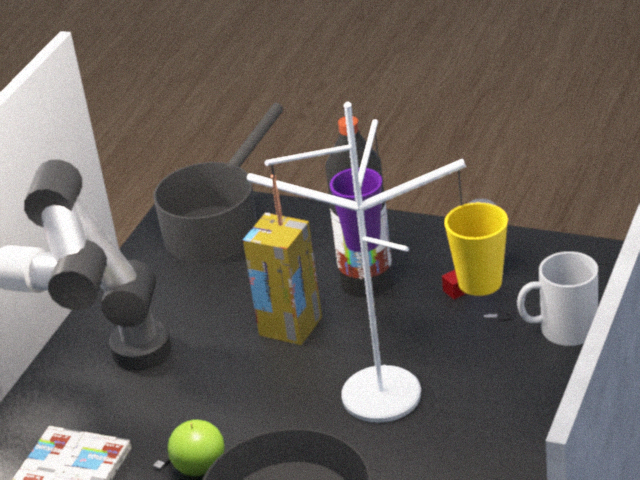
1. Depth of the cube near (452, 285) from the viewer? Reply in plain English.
About 2.66 metres.
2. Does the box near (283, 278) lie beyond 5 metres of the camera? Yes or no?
No
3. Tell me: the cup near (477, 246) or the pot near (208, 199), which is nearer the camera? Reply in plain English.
Going with the cup.
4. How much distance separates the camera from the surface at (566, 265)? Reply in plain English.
Roughly 2.57 metres.
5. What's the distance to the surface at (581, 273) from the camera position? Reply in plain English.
Approximately 2.57 metres.
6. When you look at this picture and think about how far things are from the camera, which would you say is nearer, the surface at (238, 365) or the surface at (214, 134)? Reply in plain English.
The surface at (238, 365) is nearer.
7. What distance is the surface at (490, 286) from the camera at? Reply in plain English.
The surface at (490, 286) sits about 2.32 metres away.
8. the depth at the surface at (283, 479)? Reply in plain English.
Approximately 2.38 metres.
